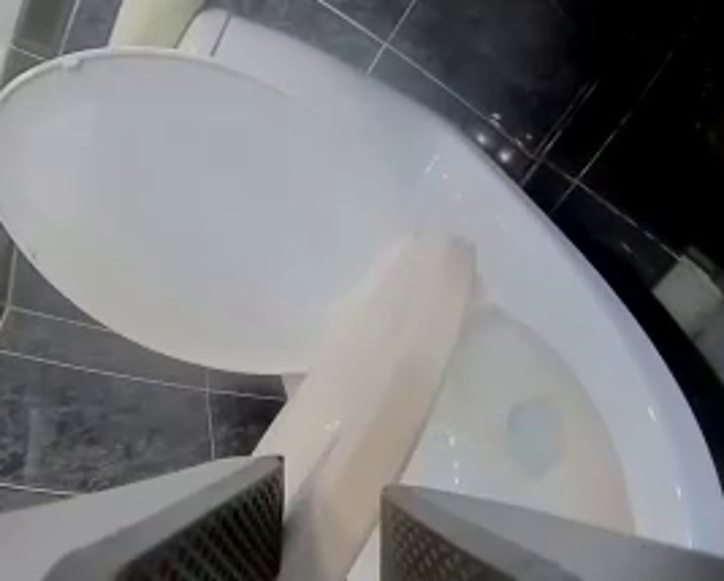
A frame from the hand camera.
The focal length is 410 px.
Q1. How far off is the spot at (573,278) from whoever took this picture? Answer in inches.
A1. About 12.1 inches.

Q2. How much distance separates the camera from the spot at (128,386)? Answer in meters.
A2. About 0.674 meters.

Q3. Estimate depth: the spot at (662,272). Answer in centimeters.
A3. About 59.6 centimeters.

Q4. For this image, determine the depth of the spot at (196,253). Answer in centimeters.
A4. About 42.0 centimeters.

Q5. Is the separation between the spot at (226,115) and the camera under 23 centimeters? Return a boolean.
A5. False

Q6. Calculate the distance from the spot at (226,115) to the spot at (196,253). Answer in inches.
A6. About 6.1 inches.

